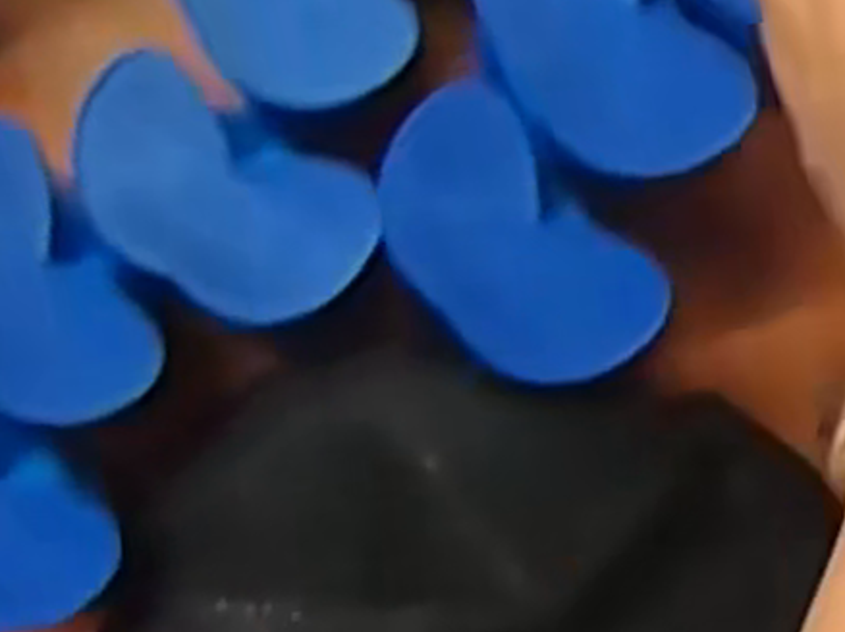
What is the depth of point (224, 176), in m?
0.464
